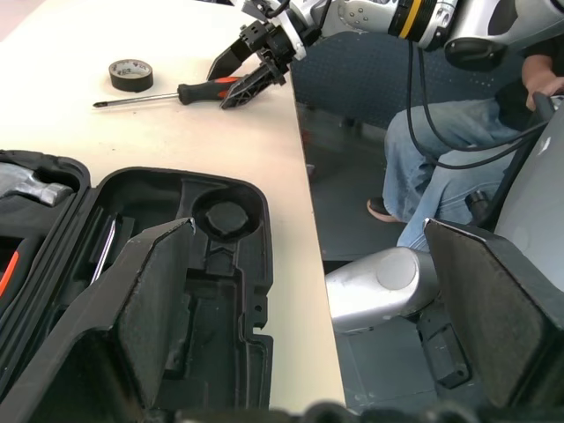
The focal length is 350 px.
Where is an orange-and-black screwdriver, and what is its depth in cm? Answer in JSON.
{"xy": [212, 90], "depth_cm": 42.0}
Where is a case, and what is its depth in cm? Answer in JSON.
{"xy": [150, 341], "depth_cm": 7.0}
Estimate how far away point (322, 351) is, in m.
0.24
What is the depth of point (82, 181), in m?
0.28
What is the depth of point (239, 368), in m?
0.21
